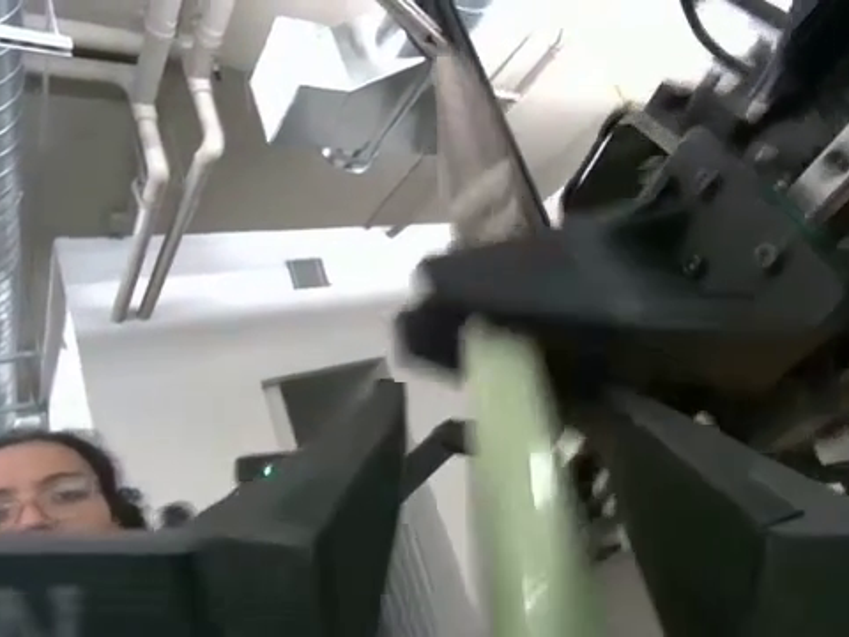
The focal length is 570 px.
[request] What is the fingertip distance to the pale green handle at (517, 478)? [mm] Format: JSON
[reply] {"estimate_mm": 19}
